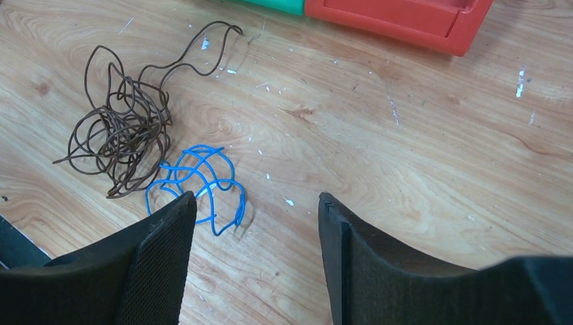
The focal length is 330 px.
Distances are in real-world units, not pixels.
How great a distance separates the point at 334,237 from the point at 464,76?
0.201 metres

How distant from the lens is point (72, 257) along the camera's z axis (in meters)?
0.077

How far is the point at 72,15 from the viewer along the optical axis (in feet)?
1.115

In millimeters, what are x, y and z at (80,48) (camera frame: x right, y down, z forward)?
(-210, -116, 324)

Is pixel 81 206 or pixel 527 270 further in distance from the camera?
pixel 81 206

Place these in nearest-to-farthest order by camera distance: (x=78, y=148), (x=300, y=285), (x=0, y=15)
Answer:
(x=300, y=285), (x=78, y=148), (x=0, y=15)

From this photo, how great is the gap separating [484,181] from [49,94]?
385 mm

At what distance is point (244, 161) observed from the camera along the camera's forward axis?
26.0 centimetres

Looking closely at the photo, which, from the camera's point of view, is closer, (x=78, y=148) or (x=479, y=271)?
(x=479, y=271)

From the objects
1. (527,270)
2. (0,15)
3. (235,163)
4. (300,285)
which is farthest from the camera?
(0,15)

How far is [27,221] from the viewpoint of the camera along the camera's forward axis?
27.8cm

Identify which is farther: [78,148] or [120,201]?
[78,148]

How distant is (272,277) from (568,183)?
0.664ft

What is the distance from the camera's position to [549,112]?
0.234 m

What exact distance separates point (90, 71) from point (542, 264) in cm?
36.7

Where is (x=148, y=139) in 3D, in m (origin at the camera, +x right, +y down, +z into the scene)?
(-0.117, -0.019, 0.276)

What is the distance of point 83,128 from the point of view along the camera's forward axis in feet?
0.972

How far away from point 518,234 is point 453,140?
0.072 meters

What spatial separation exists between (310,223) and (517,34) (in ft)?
0.688

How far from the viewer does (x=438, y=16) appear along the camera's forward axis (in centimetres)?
22.3

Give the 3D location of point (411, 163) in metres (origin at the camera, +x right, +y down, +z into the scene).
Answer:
(0.088, 0.001, 0.239)

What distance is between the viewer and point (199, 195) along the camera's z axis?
25.8cm

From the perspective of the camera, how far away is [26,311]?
0.159 feet
